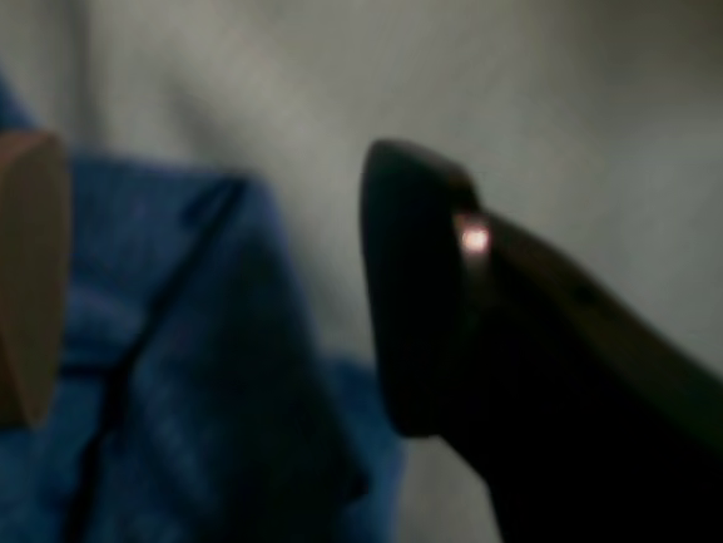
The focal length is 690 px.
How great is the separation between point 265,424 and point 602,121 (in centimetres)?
10.6

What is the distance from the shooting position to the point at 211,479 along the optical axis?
0.527 feet

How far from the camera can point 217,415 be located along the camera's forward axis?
161 millimetres

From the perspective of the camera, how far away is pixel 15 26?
0.166 meters

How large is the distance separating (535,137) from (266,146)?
0.064m

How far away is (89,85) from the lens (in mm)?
166

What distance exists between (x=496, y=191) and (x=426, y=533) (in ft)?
0.266

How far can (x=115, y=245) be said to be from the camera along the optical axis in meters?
0.162

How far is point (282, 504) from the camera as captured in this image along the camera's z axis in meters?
0.163

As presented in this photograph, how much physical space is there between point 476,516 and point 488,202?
0.072 metres

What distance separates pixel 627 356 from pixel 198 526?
0.121 metres

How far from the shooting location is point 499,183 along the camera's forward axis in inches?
6.82

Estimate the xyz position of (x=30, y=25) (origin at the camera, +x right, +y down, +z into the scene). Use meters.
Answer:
(-0.087, -0.065, 0.166)

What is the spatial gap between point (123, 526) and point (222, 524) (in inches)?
0.94

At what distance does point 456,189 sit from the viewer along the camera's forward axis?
0.087 metres

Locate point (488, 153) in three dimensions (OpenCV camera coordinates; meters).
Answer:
(0.029, -0.028, 0.173)

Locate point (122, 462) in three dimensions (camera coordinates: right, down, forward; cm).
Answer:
(-5.8, 4.6, 16.1)

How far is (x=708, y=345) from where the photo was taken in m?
0.176
